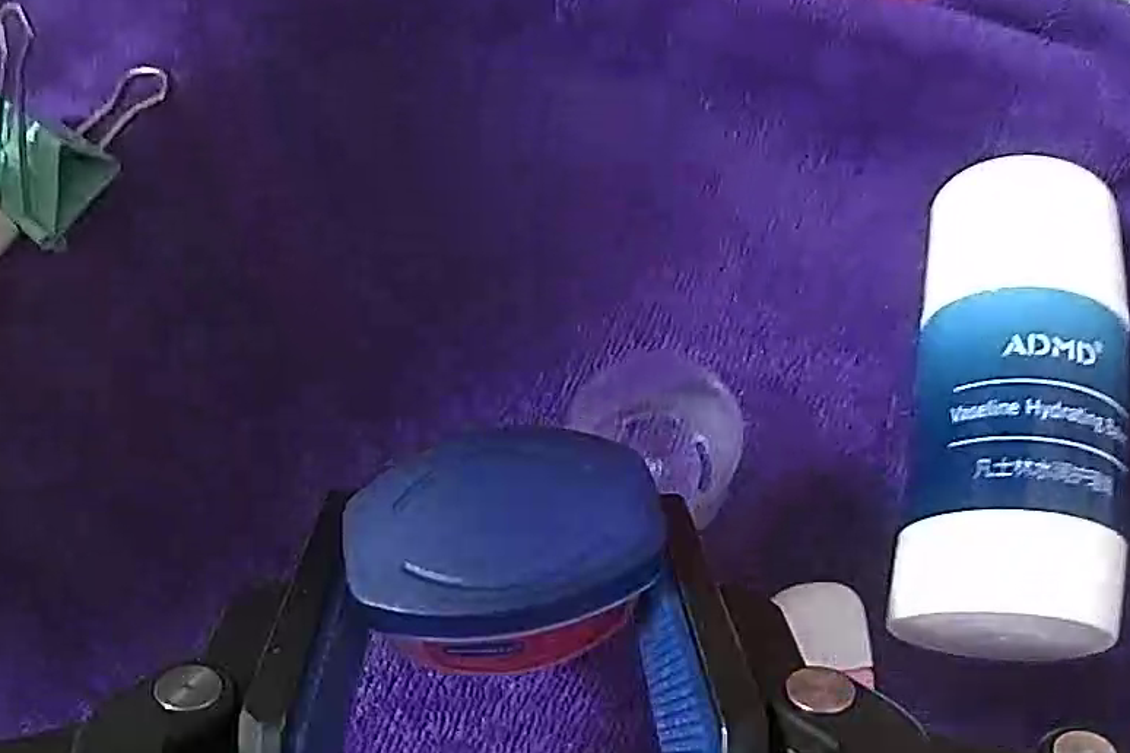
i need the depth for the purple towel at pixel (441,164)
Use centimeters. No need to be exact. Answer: I'd estimate 18 cm.
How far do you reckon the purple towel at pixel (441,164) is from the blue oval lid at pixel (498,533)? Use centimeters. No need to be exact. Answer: Somewhere around 10 cm.
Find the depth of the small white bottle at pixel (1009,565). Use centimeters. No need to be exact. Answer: Roughly 10 cm.
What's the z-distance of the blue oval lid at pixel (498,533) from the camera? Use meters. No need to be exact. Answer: 0.10 m or so.
